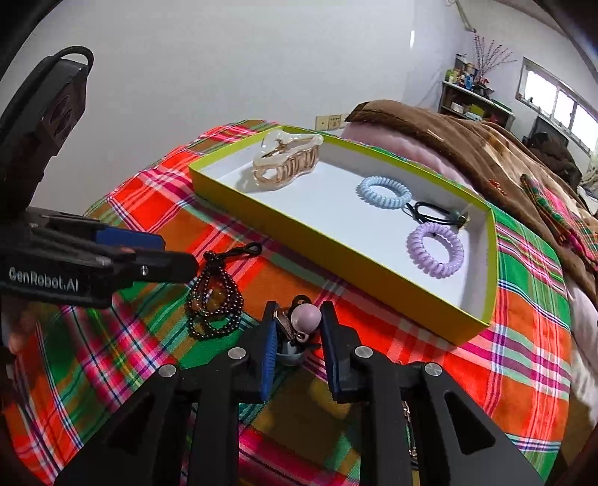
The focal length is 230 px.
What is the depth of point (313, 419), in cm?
9.4
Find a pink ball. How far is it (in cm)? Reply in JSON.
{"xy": [306, 316], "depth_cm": 10.6}
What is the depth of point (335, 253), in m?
0.140
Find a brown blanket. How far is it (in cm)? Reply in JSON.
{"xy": [480, 162], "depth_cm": 37.5}
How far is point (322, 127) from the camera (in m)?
1.119
